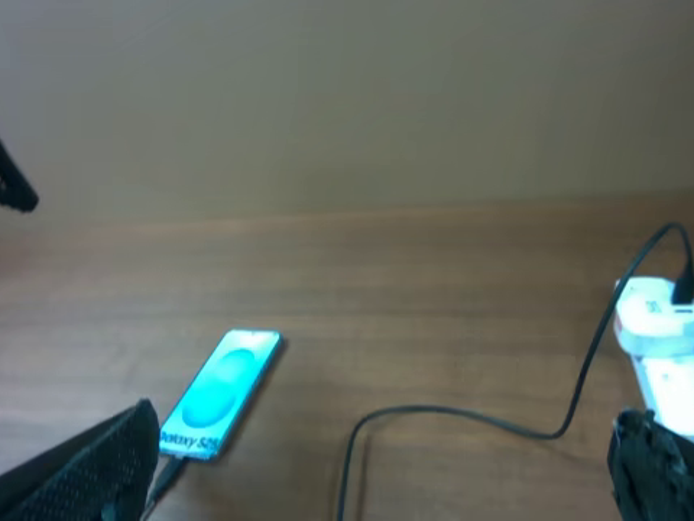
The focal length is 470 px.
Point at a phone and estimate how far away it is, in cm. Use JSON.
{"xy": [198, 424], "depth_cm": 41.0}
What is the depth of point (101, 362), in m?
0.511
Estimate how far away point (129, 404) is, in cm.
45.3
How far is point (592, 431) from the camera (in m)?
0.359
